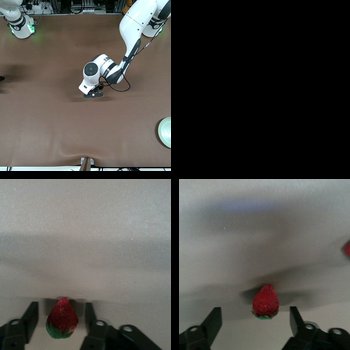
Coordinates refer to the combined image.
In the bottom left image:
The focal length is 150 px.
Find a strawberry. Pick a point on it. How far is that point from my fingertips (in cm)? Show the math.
Where the fingertips would meet: at (61, 315), depth ≈ 16.4 cm
Strawberry: at (62, 319), depth ≈ 14.2 cm
Ahead = object depth - fingertip depth = 14.2 - 16.4 = -2.2 cm
Right of the fingertips ≈ 0.2 cm
Down from the fingertips ≈ -0.5 cm
Distance = √(ahead² + right² + down²) = √((-2.2)² + 0.2² + (-0.5)²) = 2.3 cm
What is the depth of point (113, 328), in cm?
11.6
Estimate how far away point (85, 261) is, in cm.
15.4
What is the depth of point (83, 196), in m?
0.144
